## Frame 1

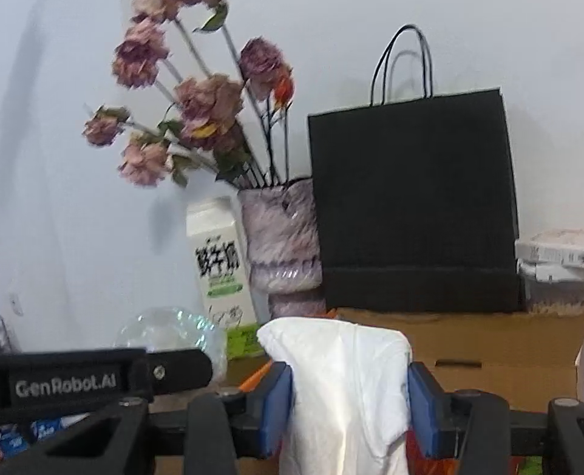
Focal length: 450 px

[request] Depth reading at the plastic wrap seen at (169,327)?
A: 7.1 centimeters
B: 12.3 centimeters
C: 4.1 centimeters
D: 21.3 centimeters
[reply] D
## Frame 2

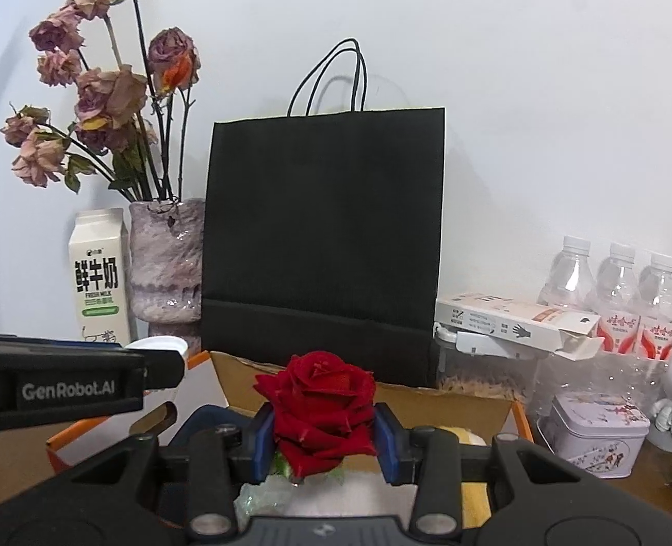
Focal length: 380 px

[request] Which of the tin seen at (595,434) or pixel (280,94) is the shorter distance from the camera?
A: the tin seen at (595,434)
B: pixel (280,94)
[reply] A
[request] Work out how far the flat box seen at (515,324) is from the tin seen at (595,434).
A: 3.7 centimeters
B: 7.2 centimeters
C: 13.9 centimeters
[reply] C
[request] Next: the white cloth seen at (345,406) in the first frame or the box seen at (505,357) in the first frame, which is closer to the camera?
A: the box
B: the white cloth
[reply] B
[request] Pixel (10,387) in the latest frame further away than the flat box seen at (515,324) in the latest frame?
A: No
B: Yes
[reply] A
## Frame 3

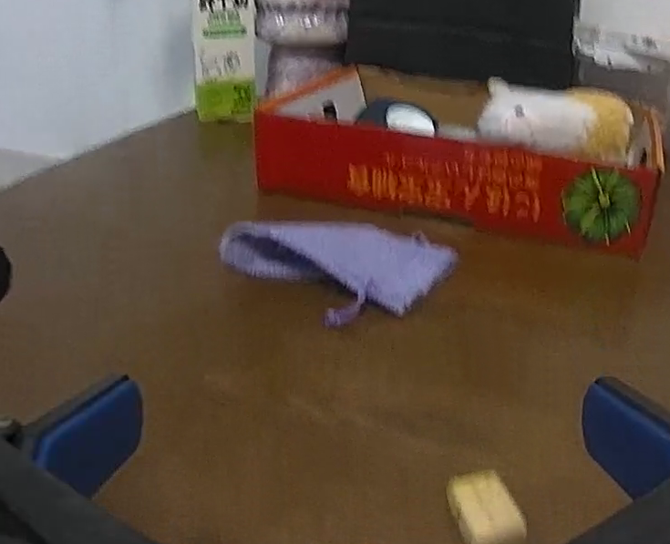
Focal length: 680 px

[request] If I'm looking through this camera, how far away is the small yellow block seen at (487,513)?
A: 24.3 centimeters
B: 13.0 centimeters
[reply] A
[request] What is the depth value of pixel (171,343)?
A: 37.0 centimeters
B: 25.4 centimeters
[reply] A
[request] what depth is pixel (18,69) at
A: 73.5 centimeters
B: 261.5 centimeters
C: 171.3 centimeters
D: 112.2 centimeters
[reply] D
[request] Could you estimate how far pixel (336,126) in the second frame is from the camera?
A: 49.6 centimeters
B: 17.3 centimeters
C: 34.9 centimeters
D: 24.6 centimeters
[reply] C
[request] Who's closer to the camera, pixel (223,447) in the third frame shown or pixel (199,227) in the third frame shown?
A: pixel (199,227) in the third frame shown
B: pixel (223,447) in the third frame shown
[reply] B
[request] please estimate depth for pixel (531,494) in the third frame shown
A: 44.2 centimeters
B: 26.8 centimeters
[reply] B
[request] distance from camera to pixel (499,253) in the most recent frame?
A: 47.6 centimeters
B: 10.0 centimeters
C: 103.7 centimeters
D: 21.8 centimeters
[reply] A
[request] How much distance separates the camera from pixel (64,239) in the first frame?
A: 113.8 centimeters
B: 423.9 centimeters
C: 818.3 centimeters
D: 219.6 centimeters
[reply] A
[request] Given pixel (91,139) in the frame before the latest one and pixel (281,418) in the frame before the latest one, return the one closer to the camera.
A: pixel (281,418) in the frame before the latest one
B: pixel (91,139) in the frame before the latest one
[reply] A
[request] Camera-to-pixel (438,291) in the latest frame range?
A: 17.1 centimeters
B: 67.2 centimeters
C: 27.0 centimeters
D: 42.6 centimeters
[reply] D
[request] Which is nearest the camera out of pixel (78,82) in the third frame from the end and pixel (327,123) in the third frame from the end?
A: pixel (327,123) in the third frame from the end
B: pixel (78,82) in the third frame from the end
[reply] A
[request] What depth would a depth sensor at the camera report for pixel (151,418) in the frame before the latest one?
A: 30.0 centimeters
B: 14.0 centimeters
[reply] A
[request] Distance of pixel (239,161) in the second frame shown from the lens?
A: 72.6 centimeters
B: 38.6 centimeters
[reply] B
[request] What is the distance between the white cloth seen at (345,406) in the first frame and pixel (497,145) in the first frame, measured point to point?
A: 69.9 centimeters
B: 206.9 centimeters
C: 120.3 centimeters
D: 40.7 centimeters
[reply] D
